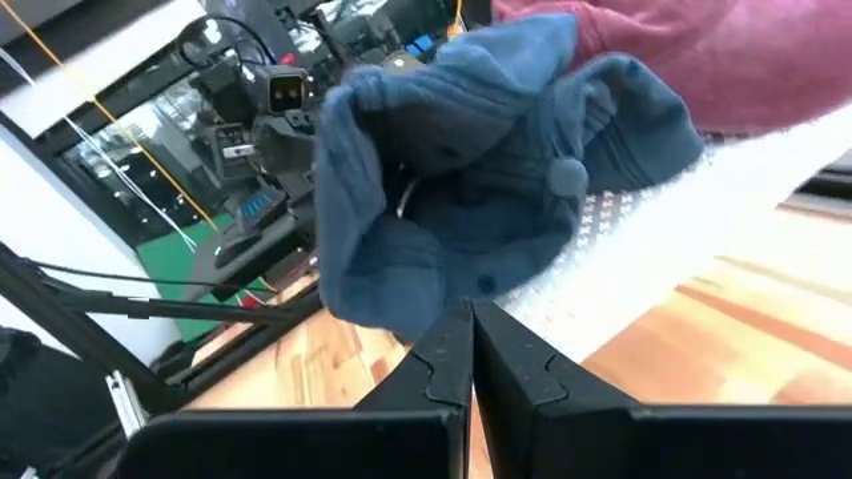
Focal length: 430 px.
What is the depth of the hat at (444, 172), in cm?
19.2
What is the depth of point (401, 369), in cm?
6.7
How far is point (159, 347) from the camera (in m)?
3.362
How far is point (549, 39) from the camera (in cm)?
21.0
